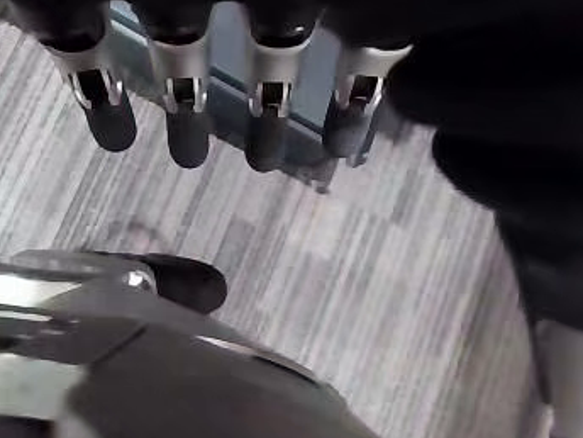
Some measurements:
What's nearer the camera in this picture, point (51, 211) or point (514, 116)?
Point (514, 116), I think.
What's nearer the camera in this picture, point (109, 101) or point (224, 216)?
Point (109, 101), I think.
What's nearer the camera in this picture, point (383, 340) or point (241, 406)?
Point (241, 406), I think.
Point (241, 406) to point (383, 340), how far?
roughly 58.3 centimeters
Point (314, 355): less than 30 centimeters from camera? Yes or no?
No.
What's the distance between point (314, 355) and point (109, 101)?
Approximately 53.7 centimeters.
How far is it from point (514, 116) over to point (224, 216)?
About 56.0 centimeters apart.
